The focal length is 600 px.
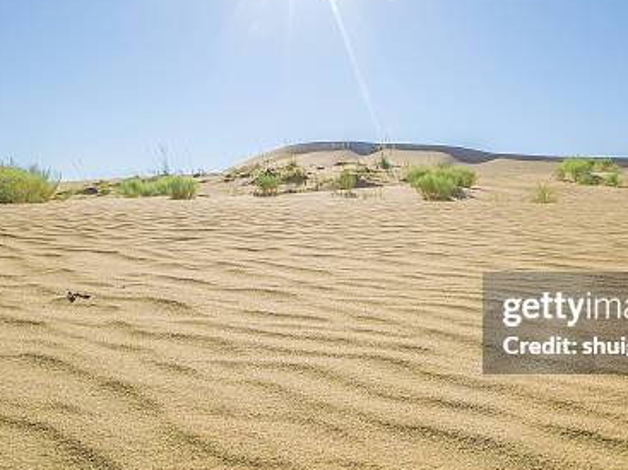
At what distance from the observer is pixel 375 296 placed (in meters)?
3.14

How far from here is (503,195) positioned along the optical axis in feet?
38.5

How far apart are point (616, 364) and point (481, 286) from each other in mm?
1275

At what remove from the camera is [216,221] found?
6.52 metres

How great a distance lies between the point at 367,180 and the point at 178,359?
42.3 feet

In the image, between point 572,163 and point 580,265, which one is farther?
point 572,163

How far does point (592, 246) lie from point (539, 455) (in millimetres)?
3548

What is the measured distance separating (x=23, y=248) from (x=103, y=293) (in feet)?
5.54

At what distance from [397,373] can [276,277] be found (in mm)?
1698

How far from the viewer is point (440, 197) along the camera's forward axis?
35.5 feet

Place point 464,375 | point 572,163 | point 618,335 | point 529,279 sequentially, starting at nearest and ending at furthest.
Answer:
point 464,375 < point 618,335 < point 529,279 < point 572,163

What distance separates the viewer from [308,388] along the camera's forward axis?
1970 mm

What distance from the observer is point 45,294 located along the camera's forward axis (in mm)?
3282

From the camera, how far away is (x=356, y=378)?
2.04 metres

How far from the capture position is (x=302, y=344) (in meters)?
2.41

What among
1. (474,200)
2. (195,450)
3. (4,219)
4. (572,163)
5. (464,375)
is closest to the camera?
(195,450)

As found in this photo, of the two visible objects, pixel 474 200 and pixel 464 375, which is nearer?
pixel 464 375

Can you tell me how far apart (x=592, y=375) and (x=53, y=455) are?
1648mm

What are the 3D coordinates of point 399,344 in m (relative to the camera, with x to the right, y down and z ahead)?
(0.34, 0.43, 2.37)

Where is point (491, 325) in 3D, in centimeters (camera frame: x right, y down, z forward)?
(79, 40, 260)

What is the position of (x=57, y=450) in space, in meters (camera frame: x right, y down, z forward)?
(-0.64, 0.54, 1.65)

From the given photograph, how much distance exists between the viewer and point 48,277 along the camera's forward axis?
3709 millimetres

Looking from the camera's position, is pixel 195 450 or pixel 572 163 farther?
pixel 572 163
